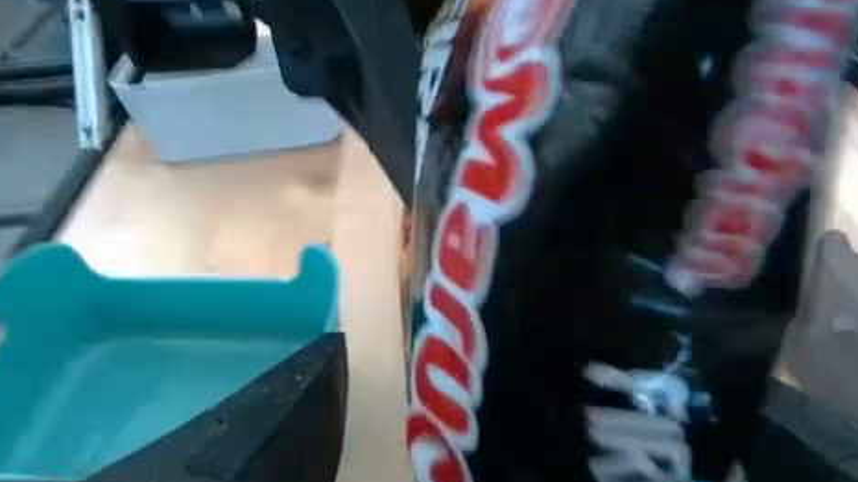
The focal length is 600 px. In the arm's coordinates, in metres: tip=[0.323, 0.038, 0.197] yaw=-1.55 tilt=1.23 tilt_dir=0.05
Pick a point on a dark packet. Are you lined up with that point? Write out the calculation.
Dark packet: at (611, 285)
Spot straight below the gripper: (483, 370)
Gap right in the picture ≈ 0.014 m
Gap up in the picture ≈ -0.022 m (as if seen from straight overhead; perspective puts the point's pixel above the landing spot)
Picture right, in the arm's axes = (cos(yaw), sin(yaw)) = (cos(-1.55), sin(-1.55)) = (0.021, -1.000)
Picture up, in the arm's axes = (-sin(yaw), cos(yaw)) = (1.000, 0.021)
Move = gap right × picture right + gap up × picture up = 0.014 × (0.021, -1.000) + (-0.022) × (1.000, 0.021) = (-0.022, -0.014) m
Target = tip + move = (0.323, 0.038) + (-0.022, -0.014) = (0.301, 0.024) m
Distance to move = √((-0.022)² + (-0.014)²) = 0.026 m
Lined up (within 0.02 m)? 0.026 ≥ 0.02, so no
